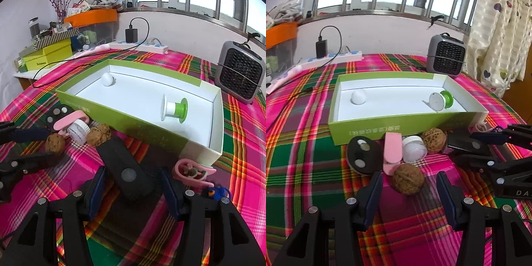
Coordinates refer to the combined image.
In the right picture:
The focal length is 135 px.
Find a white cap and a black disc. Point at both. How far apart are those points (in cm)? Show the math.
White cap: pixel (414, 149), depth ≈ 13.7 cm
Black disc: pixel (361, 154), depth ≈ 12.3 cm
Difference across the image ≈ 5.1 cm
Depth difference = 13.7 - 12.3 = 1.4 cm
Total distance = √(difference across the image² + depth difference²) = √(5.1² + 1.4²) = 5.3 cm
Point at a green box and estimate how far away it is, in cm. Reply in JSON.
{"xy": [400, 122], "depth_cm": 15.3}
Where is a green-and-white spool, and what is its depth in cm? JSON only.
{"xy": [441, 101], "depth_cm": 21.5}
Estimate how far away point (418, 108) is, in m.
0.224
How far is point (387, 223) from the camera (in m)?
0.102
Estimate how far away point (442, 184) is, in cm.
9.6
